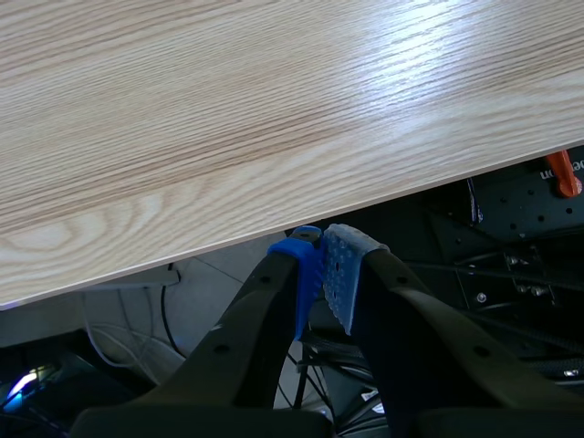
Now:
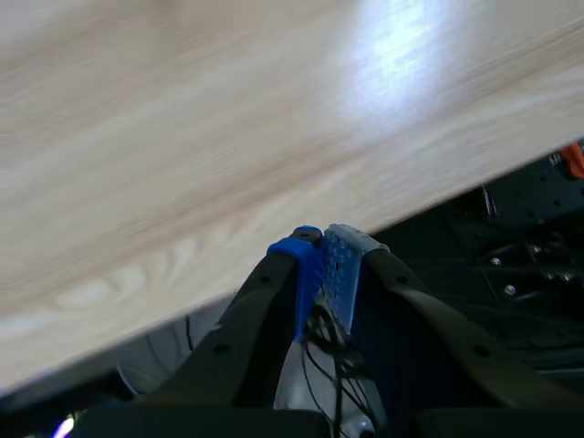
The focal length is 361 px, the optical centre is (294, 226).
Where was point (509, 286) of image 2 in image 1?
[481, 295]
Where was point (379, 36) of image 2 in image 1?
[383, 11]
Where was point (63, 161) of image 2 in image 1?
[37, 96]
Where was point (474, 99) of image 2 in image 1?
[470, 91]
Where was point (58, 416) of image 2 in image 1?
[21, 370]
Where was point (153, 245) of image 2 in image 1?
[120, 196]
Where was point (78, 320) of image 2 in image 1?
[32, 262]
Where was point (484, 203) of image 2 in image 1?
[469, 206]
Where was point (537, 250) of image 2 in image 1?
[513, 262]
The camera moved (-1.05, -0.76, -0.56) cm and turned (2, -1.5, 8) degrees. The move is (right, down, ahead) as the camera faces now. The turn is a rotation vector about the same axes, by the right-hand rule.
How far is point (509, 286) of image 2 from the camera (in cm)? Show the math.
Same point in image 1: (481, 295)
Lens distortion: small
With the camera's turn undone = (481, 295) rotated by (-2, 1.5, -8) degrees = (503, 281)
Shift in x = 503 - 509 = -6 px, too small to triangulate
Depth by eye ~ 36.5 cm
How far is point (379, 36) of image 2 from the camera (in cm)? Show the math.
Same point in image 1: (383, 11)
Lens distortion: small
With the camera's turn undone = (383, 11) rotated by (-2, 1.5, -8) degrees = (362, 16)
Shift in y = 16 - 36 = -20 px
Pixels from centre = 16 - 226 = -210 px
Depth = (focal length * move down - pixels from centre * move ahead) / shift = (361 * (-0.76) - (-210) * (-0.56)) / (-20) = (-274.36 - 117.6) / (-20) = -391.96 / (-20) = 19.6 cm
